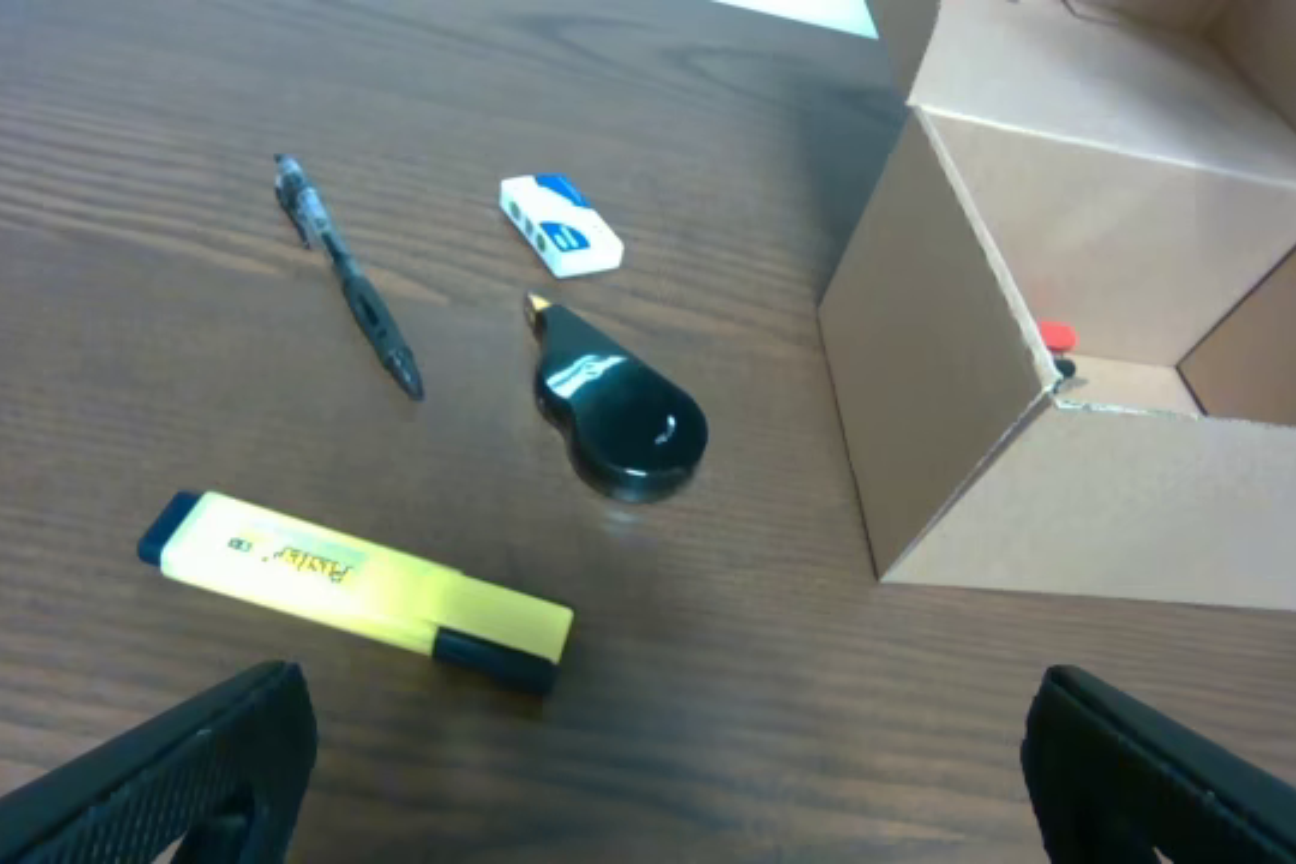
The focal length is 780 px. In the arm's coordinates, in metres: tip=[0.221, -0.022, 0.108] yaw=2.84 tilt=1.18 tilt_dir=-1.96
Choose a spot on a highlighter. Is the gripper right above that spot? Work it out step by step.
Highlighter: pixel (238, 550)
Going straight down, the gripper lands: below the image
Offset right in the image ≈ -0.092 m
Offset up in the image ≈ 0.074 m
Image right, in the arm's axes = (cos(yaw), sin(yaw)) = (cos(2.84), sin(2.84)) = (-0.955, 0.297)
Image up, in the arm's axes = (-sin(yaw), cos(yaw)) = (-0.297, -0.955)
Move = offset right · image right + offset up · image up = -0.092 · (-0.955, 0.297) + 0.074 · (-0.297, -0.955) = (0.066, -0.098) m
Goal = tip + move = (0.221, -0.022) + (0.066, -0.098) = (0.287, -0.120) m
Distance to move = √(0.066² + (-0.098)²) = 0.118 m
Lined up (within 0.02 m)? 0.118 ≥ 0.02, so no
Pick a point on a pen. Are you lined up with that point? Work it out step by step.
Pen: pixel (291, 188)
Going straight down, the gripper lands: below the image
Offset right in the image ≈ -0.130 m
Offset up in the image ≈ 0.238 m
Image right, in the arm's axes = (cos(yaw), sin(yaw)) = (cos(2.84), sin(2.84)) = (-0.955, 0.297)
Image up, in the arm's axes = (-sin(yaw), cos(yaw)) = (-0.297, -0.955)
Move = offset right · image right + offset up · image up = -0.130 · (-0.955, 0.297) + 0.238 · (-0.297, -0.955) = (0.053, -0.266) m
Goal = tip + move = (0.221, -0.022) + (0.053, -0.266) = (0.274, -0.288) m
Distance to move = √(0.053² + (-0.266)²) = 0.271 m
Lined up (within 0.02 m)? 0.271 ≥ 0.02, so no
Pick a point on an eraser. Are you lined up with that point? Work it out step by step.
Eraser: pixel (570, 236)
Going straight down, the gripper lands: below the image
Offset right in the image ≈ -0.018 m
Offset up in the image ≈ 0.230 m
Image right, in the arm's axes = (cos(yaw), sin(yaw)) = (cos(2.84), sin(2.84)) = (-0.955, 0.297)
Image up, in the arm's axes = (-sin(yaw), cos(yaw)) = (-0.297, -0.955)
Move = offset right · image right + offset up · image up = -0.018 · (-0.955, 0.297) + 0.230 · (-0.297, -0.955) = (-0.051, -0.225) m
Goal = tip + move = (0.221, -0.022) + (-0.051, -0.225) = (0.170, -0.247) m
Distance to move = √((-0.051)² + (-0.225)²) = 0.231 m
Lined up (within 0.02 m)? 0.231 ≥ 0.02, so no
